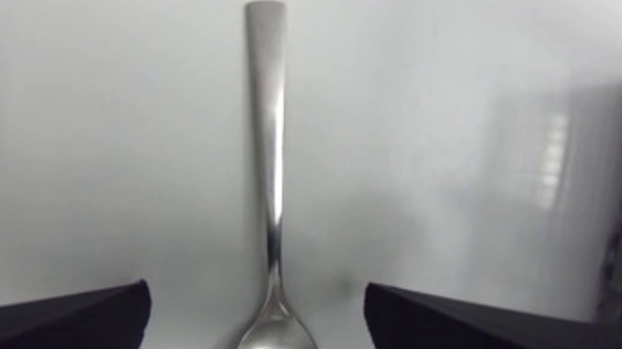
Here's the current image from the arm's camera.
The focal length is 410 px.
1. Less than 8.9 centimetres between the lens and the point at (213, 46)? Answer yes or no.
No.
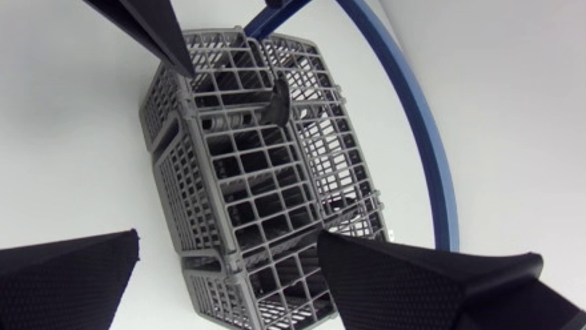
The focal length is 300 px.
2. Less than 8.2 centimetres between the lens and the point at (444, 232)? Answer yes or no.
No.
